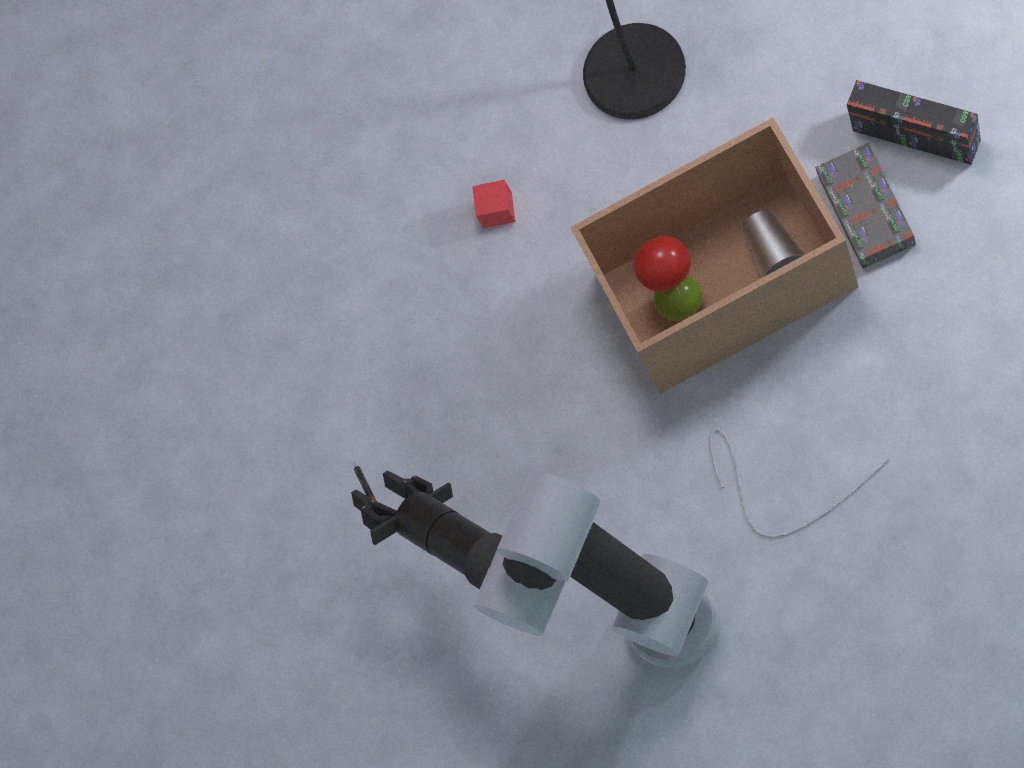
**8 m — is the cup at (x=769, y=242) closer than that to the camera? (yes/no)**
yes

**Tell me the distance between the box at (x=865, y=205) and the surface at (x=777, y=508). Reply in plain English.**
It comes to 0.42 m.

**the depth at the box at (x=865, y=205)? Reply in plain English.**
Looks like 3.35 m.

**Next, the distance between the surface at (x=264, y=94) and the cup at (x=769, y=242). Reply in plain English.**
About 0.80 m.

